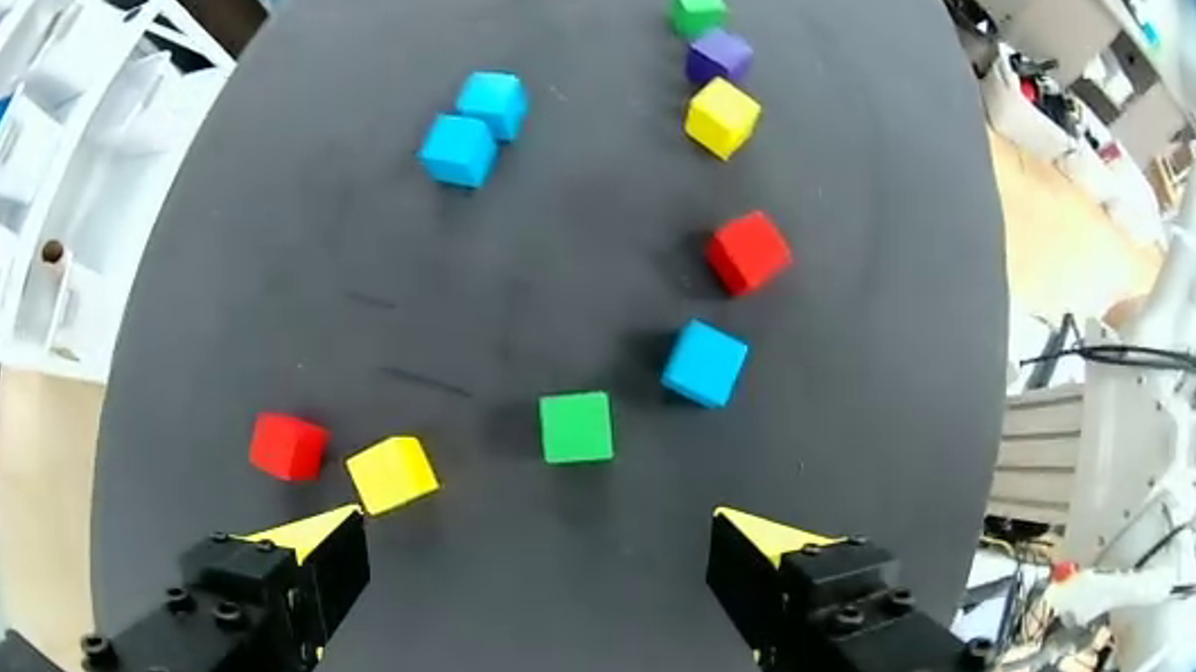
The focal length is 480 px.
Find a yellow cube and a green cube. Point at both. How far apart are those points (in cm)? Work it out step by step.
Yellow cube: pixel (723, 116), depth ≈ 22.4 cm
Green cube: pixel (576, 431), depth ≈ 20.6 cm
Offset across the image ≈ 18.3 cm
Depth offset = 22.4 - 20.6 = 1.8 cm
Distance = sqrt(offset across the image^2 + depth offset^2) = sqrt(18.3^2 + 1.8^2) = 18.4 cm
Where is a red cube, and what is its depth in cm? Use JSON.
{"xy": [748, 253], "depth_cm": 21.0}
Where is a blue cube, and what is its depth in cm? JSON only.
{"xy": [707, 359], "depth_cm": 20.2}
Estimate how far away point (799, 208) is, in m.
0.24
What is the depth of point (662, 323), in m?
0.24
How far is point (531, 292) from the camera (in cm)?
25.1
